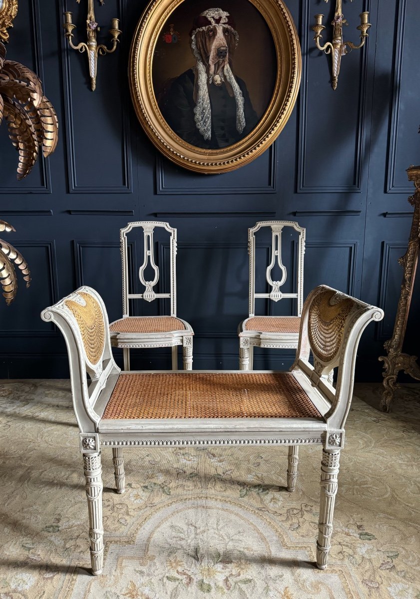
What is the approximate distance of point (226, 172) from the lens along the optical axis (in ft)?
9.92

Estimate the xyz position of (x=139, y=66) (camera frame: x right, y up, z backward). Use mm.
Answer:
(-480, 1579, -2852)

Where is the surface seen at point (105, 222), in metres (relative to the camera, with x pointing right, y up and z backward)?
(-0.77, 0.56, -3.10)

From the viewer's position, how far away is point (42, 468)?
207cm

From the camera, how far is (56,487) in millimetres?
1920

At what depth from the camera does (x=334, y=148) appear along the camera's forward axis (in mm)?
2988

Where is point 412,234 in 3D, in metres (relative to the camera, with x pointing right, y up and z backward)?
(1.27, 0.41, -2.64)

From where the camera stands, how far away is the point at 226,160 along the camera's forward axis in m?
2.96

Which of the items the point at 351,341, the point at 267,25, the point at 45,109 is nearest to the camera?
the point at 351,341

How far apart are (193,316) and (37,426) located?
51.1 inches

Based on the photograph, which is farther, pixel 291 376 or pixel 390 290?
pixel 390 290

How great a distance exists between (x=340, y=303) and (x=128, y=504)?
4.04 feet

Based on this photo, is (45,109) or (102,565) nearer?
(102,565)

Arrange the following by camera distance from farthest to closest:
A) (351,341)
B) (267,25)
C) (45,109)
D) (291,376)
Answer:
(267,25), (45,109), (291,376), (351,341)

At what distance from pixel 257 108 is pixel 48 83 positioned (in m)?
1.47

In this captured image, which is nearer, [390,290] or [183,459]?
[183,459]

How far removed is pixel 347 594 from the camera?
4.46 feet

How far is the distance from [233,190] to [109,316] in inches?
52.7

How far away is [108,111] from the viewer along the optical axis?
2975 mm

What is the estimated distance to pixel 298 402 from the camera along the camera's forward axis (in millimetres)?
1479

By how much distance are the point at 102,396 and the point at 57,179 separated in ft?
6.89

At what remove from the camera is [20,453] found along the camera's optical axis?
2.22 m

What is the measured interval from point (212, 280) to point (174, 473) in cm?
150
